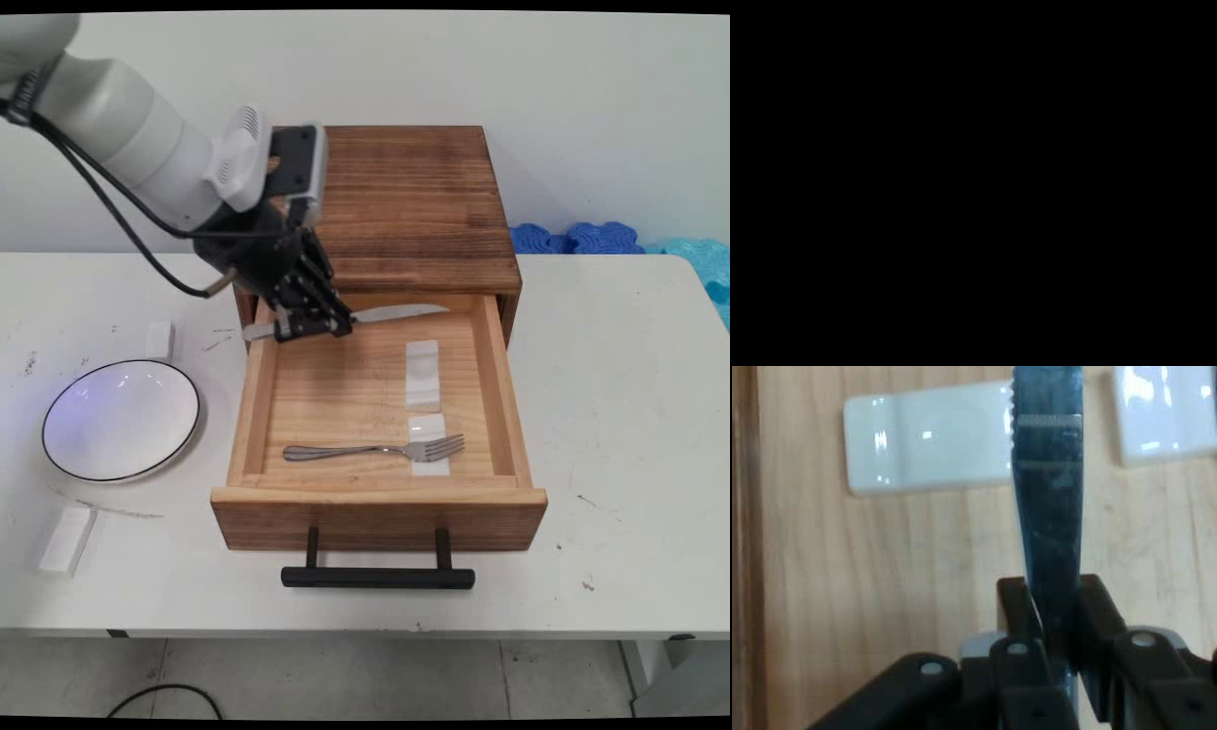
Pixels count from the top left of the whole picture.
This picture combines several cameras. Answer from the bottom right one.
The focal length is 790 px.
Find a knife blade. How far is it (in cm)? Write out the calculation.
Position in the image: (1049, 436)
Opposite edges: (1011, 424), (1082, 424)
Size in the image = 1082 - 1011 = 71 px
Actual size ≈ 1.5 cm
Distance = focal length × actual size / size in the image = 790 × 1.5 / 71 = 16.7 cm
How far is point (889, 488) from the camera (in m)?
0.35
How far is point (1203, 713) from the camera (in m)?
0.12
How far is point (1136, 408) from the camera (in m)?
0.33
